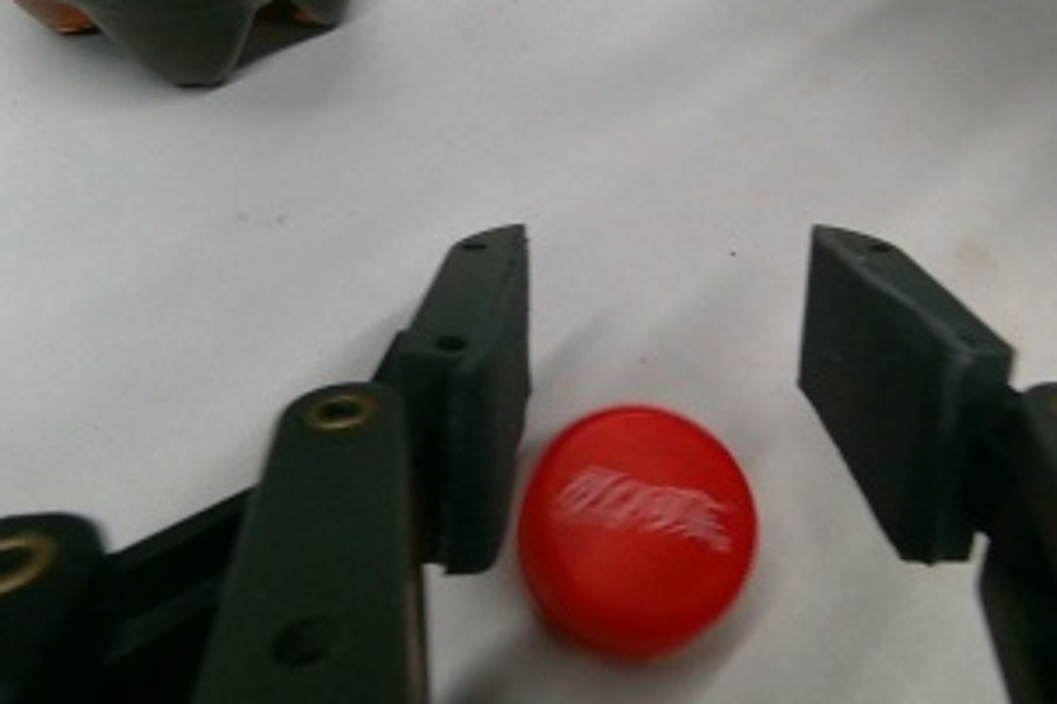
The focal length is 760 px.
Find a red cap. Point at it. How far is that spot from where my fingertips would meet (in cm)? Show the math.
Where the fingertips would meet: pixel (684, 297), depth ≈ 11.2 cm
Red cap: pixel (635, 530), depth ≈ 9.5 cm
Forward = object depth − fingertip depth = 9.5 − 11.2 = -1.7 cm
Right of the fingertips ≈ -0.7 cm
Down from the fingertips ≈ 2.9 cm
Straight-line distance = √(forward² + right² + down²) = √((-1.7)² + (-0.7)² + 2.9²) = 3.4 cm
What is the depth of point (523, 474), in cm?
9.7
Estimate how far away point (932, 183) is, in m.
0.151
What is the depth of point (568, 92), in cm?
14.6
